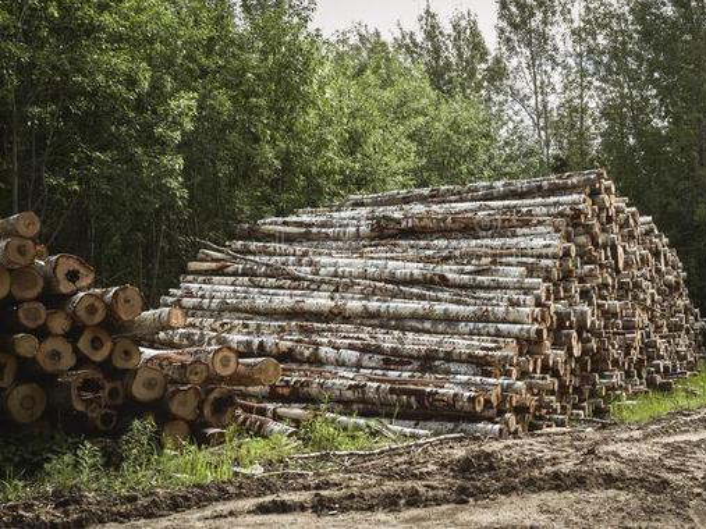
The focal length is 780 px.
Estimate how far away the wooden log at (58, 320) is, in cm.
746.1
